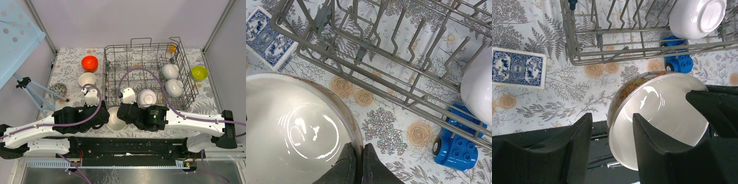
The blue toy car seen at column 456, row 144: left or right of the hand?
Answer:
Right, that's it.
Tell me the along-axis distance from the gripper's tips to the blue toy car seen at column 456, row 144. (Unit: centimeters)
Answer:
The blue toy car seen at column 456, row 144 is 8.7 cm ahead.
